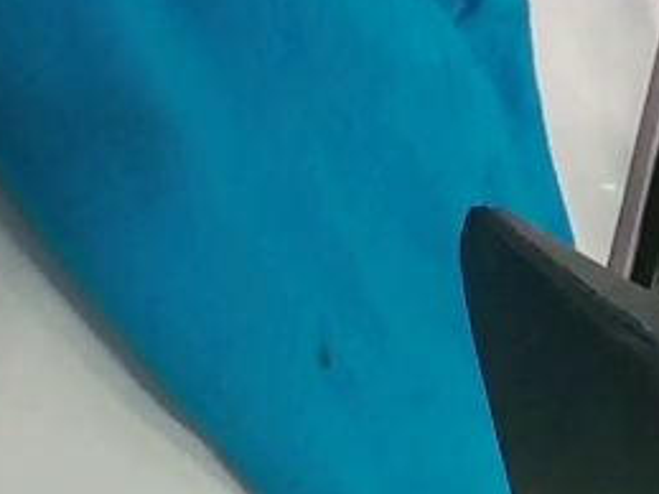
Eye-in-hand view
Judge whether the spot at pixel (176, 161) lies more than 90 millimeters away from the camera. Answer yes or no.
yes
So how far away from us is the spot at pixel (273, 194) in this picture, in millimetres? Leave out the unit.
219
Compute the depth of the spot at pixel (57, 14) in camera coordinates. (in millimetres) Leave out the unit.
152
How far from the spot at pixel (431, 365) is the spot at pixel (207, 339), in millimetres? Leave out the unit.
117
Which lies at a shorter distance from the camera: the spot at pixel (372, 110) or the spot at pixel (207, 339)?
spot at pixel (207, 339)
dist the spot at pixel (253, 90) to the spot at pixel (176, 161), in millimetres? Leave out the unit.
28
